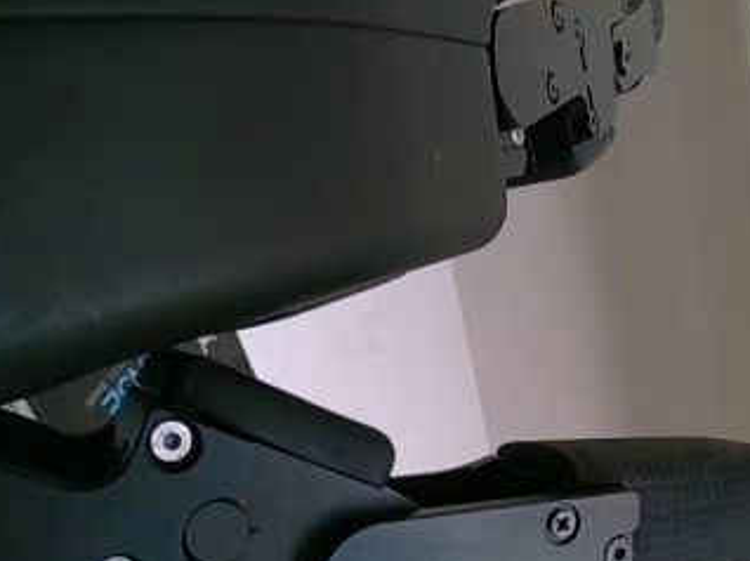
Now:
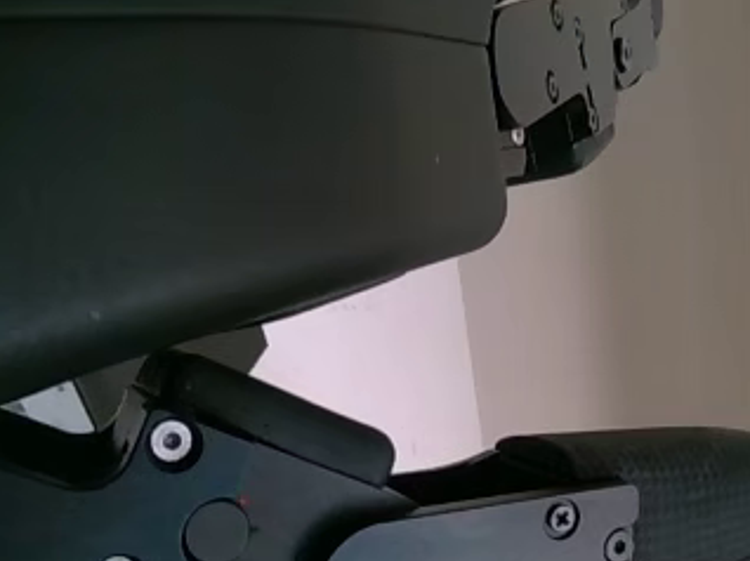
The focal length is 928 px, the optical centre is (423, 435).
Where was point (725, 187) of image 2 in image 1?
[717, 196]
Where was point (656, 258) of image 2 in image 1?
[653, 270]
